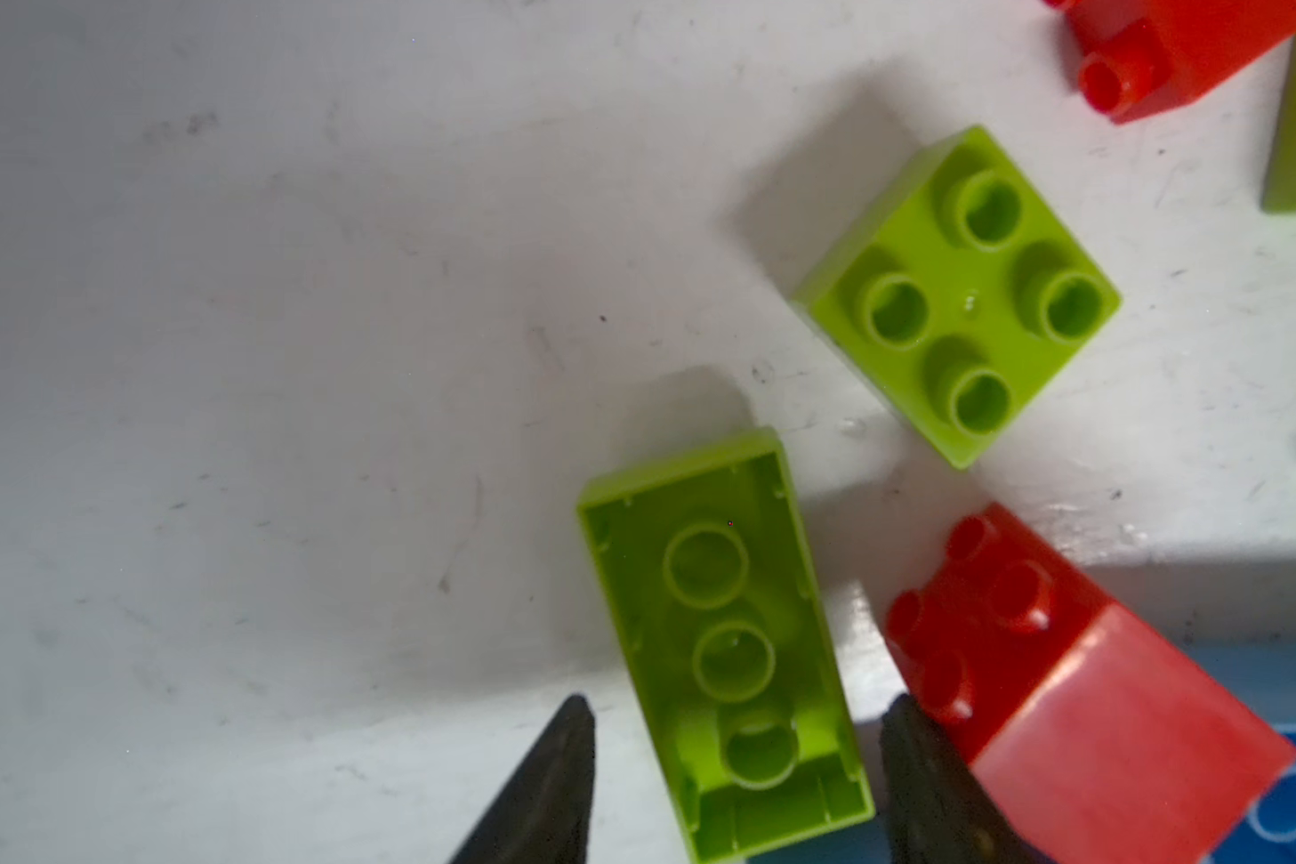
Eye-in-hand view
Where would you grab the red brick near [1088, 721], its left or right side, to pull it out toward the nearest side edge of the image? -> Right
Leave the rightmost of the two items and take the other. Which one gets taken, the red brick near [1088, 721] or the green brick near [719, 647]? -> The green brick
